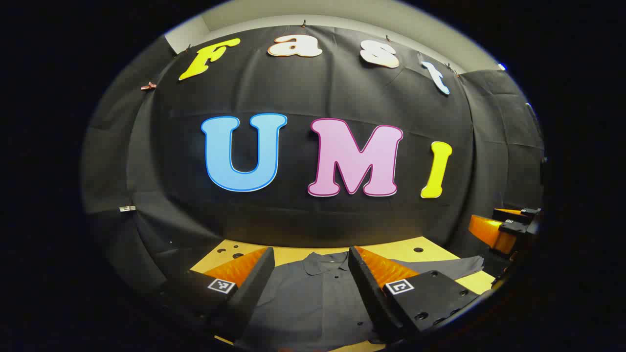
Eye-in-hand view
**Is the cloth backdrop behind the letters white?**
No, it's black.

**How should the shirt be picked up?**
Pinch a bit of the fabric gently between the fingers and lift slowly so it doesn't bunch up.

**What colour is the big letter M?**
The big letter M is pink.

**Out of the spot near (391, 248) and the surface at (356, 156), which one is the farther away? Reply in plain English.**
It would be the spot near (391, 248).

